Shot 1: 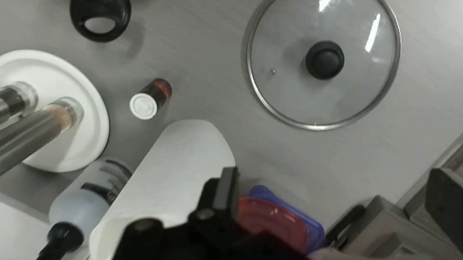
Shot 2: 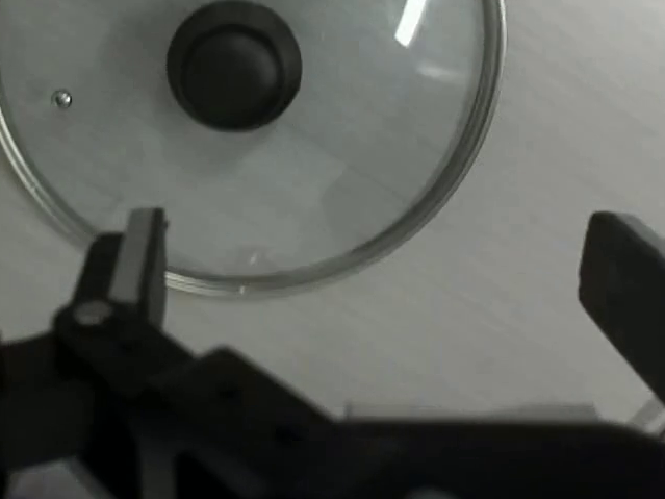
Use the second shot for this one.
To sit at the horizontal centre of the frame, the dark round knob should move right.
